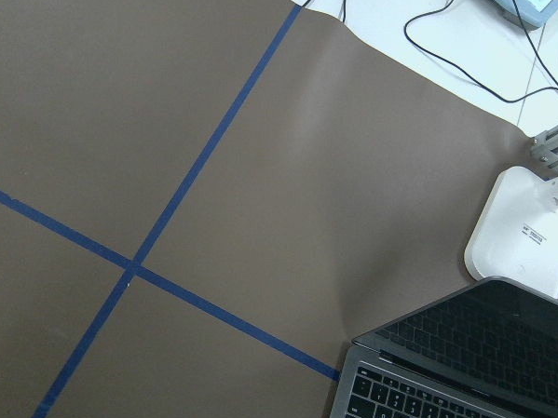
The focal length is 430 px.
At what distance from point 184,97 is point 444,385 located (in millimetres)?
422

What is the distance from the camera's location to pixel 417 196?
0.525 metres

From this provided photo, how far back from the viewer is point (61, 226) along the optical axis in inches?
16.48

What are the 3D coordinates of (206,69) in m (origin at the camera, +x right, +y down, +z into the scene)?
(-0.086, -0.166, 0.511)

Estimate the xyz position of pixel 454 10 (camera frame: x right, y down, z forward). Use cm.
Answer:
(32.2, -36.5, 79.7)

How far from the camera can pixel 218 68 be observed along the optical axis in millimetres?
515

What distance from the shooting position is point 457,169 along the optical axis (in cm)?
55.2

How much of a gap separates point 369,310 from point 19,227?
36.2 cm

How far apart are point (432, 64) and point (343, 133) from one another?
0.324 m

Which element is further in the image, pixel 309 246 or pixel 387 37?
pixel 387 37

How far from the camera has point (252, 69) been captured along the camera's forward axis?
526 millimetres

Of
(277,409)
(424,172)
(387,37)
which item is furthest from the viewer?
(387,37)

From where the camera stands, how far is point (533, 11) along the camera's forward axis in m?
0.811

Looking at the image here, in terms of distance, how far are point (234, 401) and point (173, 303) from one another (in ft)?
0.358

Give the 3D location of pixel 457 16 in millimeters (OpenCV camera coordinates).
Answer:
(327, -353, 794)

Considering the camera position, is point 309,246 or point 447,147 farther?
point 447,147

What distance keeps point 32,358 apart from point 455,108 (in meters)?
0.567

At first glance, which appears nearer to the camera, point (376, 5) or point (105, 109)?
point (105, 109)

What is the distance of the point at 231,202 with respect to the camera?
0.468 metres

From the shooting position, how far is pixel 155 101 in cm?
48.3

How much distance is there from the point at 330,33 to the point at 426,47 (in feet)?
0.872

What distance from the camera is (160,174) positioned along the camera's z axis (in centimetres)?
45.8

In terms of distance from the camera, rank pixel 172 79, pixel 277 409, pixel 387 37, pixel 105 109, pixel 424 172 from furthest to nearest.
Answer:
pixel 387 37, pixel 424 172, pixel 172 79, pixel 105 109, pixel 277 409
